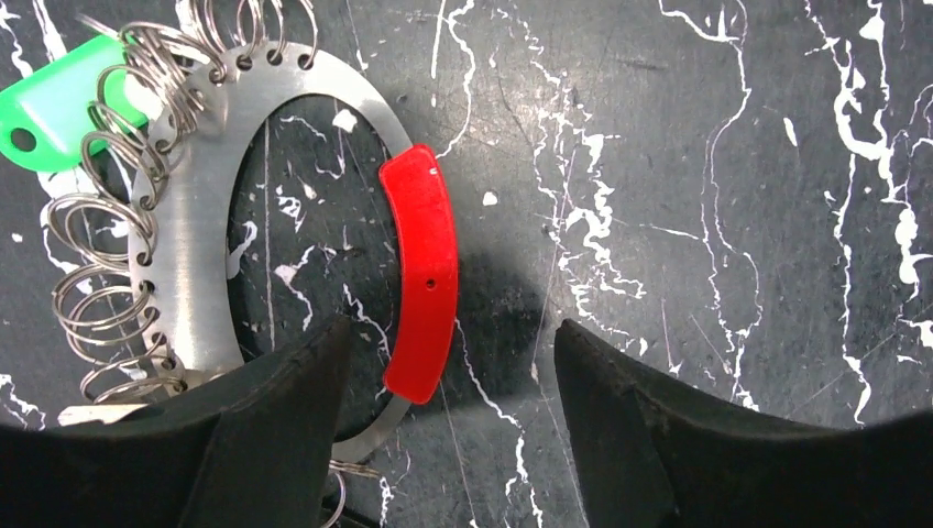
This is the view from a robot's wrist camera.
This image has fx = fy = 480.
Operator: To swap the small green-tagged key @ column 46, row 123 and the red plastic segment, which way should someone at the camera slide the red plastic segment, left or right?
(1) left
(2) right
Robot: 1
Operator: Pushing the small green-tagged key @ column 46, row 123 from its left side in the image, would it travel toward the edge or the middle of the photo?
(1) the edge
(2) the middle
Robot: 2
